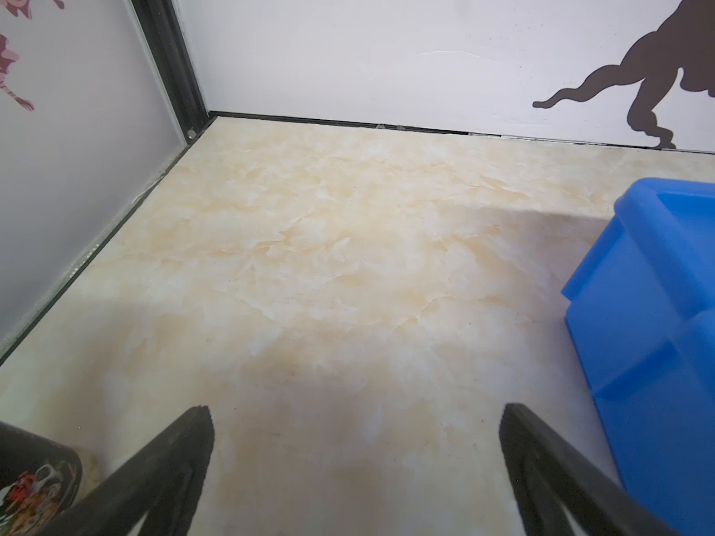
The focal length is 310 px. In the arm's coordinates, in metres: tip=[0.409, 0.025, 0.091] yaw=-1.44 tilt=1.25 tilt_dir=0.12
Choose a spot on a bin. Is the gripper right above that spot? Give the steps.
Bin: at (667, 274)
Where the gripper would land: (347, 487)
Offset right in the picture: about 0.131 m
Offset up in the picture: about 0.050 m
Picture right, in the arm's axes = (cos(yaw), sin(yaw)) = (cos(-1.44), sin(-1.44)) = (0.130, -0.991)
Picture up, in the arm's axes = (-sin(yaw), cos(yaw)) = (0.991, 0.130)
Move = offset right * picture right + offset up * picture up = 0.131 * (0.130, -0.991) + 0.050 * (0.991, 0.130) = (0.067, -0.123) m
Target = tip + move = (0.409, 0.025) + (0.067, -0.123) = (0.476, -0.098) m
Length of the move = sqrt(0.067^2 + (-0.123)^2) = 0.140 m
Lined up (within 0.02 m)? 0.140 >= 0.02, so no
